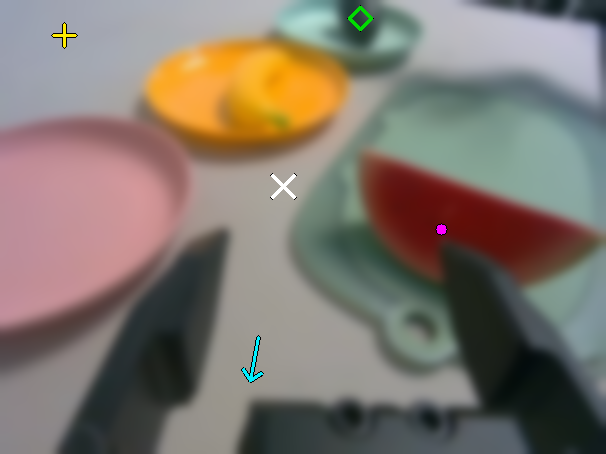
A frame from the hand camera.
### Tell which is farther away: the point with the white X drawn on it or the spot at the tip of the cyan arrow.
The point with the white X drawn on it is deeper.

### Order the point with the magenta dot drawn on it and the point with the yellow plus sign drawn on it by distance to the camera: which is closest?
Looks like the point with the magenta dot drawn on it.

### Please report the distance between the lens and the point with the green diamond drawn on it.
I'd estimate 0.488 meters.

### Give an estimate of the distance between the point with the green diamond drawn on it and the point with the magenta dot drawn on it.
0.393 meters or so.

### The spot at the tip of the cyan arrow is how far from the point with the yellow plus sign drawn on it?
About 0.544 meters, straight-line.

